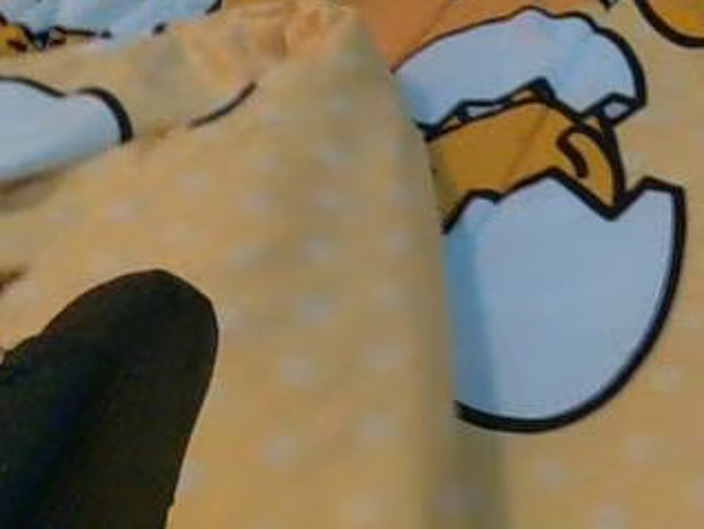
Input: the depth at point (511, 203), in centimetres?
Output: Approximately 36.5 cm.
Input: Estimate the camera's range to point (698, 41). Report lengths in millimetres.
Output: Maybe 403 mm.
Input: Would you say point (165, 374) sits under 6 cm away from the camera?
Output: no
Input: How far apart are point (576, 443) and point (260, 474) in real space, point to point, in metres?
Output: Best guess: 0.099 m.
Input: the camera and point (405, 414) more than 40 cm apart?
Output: no
